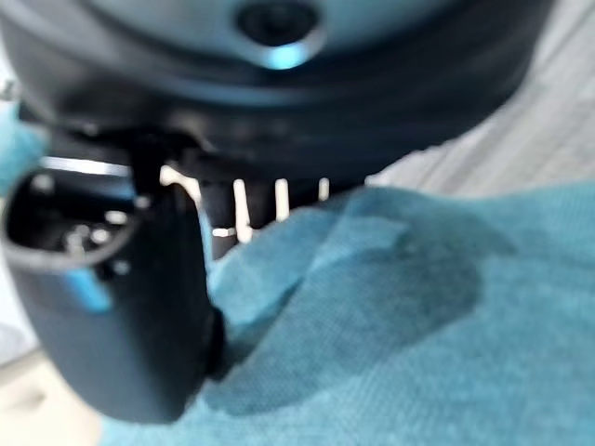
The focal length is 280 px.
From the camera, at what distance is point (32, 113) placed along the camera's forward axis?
63 mm

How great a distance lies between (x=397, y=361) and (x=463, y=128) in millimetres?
75

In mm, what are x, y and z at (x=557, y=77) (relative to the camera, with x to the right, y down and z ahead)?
(468, -280, 492)

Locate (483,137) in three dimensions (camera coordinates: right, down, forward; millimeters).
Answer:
(377, -192, 562)

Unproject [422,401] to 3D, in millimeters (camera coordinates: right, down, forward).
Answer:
(40, 54, 89)

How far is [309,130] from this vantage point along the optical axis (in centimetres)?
6.3

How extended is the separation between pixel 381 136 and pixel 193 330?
7.5 cm

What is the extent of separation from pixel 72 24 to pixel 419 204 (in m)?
0.117

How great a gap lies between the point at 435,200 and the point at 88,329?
12.5 centimetres

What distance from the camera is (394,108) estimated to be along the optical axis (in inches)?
2.47

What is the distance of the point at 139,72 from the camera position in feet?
0.158

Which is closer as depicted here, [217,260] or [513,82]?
[513,82]

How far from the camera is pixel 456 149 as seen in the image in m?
0.594

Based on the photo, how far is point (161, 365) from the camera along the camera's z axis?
75 millimetres

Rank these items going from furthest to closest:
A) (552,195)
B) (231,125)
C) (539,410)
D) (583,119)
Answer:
(583,119) > (552,195) > (539,410) > (231,125)

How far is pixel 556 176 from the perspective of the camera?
1.596ft

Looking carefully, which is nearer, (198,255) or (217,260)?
(198,255)

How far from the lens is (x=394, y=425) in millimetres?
94

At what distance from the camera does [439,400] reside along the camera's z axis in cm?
8.8

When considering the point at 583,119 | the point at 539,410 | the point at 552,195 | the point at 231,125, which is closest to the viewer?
the point at 231,125

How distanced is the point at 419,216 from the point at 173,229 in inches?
3.75

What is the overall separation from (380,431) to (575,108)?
2.158ft
